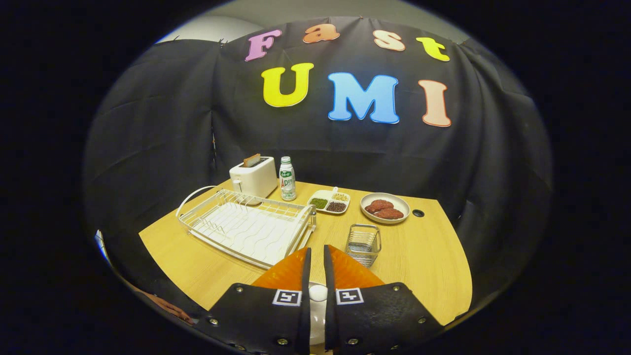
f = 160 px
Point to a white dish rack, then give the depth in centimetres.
(x=246, y=229), 45cm

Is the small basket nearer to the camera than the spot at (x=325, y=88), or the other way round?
The small basket.

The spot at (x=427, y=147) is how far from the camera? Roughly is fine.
66cm.

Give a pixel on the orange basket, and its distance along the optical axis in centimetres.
No orange basket visible.

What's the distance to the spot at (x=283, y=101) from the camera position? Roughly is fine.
73cm.

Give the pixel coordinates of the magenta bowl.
No magenta bowl visible.

